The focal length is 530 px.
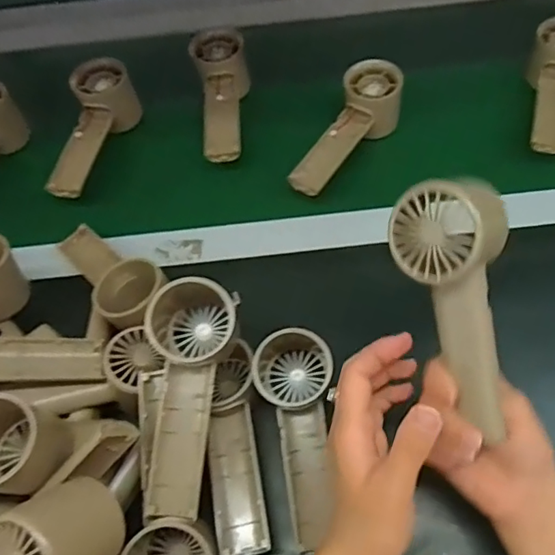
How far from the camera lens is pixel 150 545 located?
385 mm

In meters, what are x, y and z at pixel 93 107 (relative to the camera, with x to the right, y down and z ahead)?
(-0.188, -0.175, 0.593)

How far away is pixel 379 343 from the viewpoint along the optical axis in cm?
32.1

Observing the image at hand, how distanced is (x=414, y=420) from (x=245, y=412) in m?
0.169

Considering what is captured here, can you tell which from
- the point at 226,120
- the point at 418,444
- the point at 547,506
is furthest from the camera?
the point at 226,120

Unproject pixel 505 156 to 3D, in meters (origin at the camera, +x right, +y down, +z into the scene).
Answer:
(0.307, -0.161, 0.699)

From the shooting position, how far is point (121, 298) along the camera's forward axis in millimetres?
475

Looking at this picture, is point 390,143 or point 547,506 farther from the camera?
point 390,143

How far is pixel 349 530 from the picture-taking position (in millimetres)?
287

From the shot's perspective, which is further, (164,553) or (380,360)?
(164,553)

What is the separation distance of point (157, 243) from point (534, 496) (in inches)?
15.56

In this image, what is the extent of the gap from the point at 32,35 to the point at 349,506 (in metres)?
0.720

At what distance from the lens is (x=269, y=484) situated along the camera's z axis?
413 millimetres

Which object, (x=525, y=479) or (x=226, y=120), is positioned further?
(x=226, y=120)

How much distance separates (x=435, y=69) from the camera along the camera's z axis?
2.248ft

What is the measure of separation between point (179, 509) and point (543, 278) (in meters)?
0.364

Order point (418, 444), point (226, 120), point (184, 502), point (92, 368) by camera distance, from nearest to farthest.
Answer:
point (418, 444) < point (184, 502) < point (92, 368) < point (226, 120)

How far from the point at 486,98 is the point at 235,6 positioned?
35.1 cm

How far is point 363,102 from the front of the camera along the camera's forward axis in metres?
0.542

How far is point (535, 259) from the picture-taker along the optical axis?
47.6 centimetres

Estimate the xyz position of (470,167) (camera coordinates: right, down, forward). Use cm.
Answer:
(26.4, -14.8, 71.3)

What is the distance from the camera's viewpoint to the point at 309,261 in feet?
1.763

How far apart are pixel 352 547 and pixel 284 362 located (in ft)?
0.597
